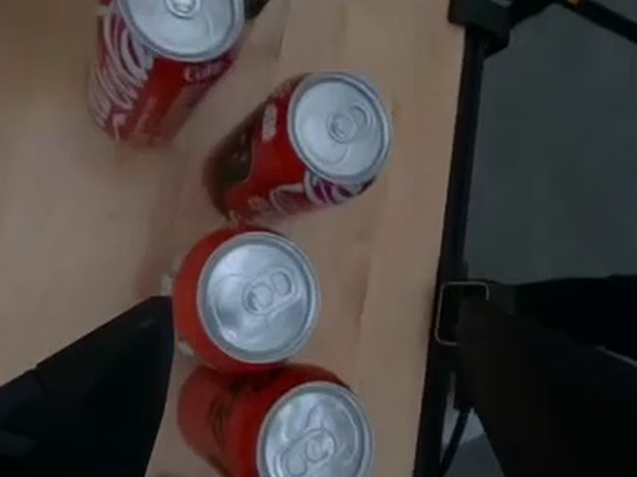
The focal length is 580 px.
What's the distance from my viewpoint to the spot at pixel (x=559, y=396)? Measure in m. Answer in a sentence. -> From the lens, the spot at pixel (x=559, y=396) is about 0.079 meters away.
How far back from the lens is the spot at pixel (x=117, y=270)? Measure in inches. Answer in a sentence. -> Measured from the camera, the spot at pixel (x=117, y=270) is 13.0 inches away.
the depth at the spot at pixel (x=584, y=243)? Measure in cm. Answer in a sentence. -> Looking through the camera, the spot at pixel (x=584, y=243) is about 170.3 centimeters away.
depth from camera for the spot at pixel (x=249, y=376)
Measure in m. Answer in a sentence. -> The depth of the spot at pixel (x=249, y=376) is 0.260 meters.
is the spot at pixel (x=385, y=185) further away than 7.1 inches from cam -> yes
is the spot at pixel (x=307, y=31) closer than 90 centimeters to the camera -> yes
